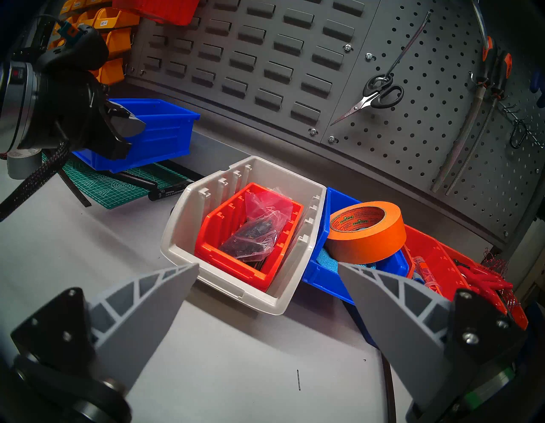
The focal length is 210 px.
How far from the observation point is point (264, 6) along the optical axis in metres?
0.31

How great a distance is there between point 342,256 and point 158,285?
22.7 centimetres

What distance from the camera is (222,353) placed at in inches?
8.66

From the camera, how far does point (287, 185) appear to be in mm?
382

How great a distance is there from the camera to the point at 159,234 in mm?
350

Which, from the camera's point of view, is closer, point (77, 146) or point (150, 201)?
point (77, 146)

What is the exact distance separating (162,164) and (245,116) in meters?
0.33

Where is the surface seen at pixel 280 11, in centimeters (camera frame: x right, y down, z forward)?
(2.1, -35.1, 31.1)

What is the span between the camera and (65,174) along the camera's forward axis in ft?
1.21

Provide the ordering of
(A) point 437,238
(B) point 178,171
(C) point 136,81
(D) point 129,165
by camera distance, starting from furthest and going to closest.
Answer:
(B) point 178,171, (C) point 136,81, (A) point 437,238, (D) point 129,165

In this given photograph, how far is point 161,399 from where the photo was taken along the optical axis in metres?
0.16

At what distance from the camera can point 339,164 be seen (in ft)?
1.27

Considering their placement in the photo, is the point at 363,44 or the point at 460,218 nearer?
the point at 363,44

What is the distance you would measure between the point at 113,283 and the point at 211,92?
1.233 ft

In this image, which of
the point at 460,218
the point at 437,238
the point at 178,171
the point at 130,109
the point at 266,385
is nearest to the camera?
the point at 266,385

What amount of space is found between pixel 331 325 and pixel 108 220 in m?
0.41

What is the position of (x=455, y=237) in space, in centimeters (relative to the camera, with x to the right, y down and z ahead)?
(37.7, 5.6, 36.3)

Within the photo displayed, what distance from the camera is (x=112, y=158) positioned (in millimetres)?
184

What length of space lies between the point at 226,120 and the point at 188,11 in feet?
0.76

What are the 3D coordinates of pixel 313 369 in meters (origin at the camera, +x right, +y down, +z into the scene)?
(0.056, 0.200, 0.236)

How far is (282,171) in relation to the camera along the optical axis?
0.38 m

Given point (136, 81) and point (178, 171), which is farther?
point (178, 171)

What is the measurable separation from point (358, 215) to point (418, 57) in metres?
0.28
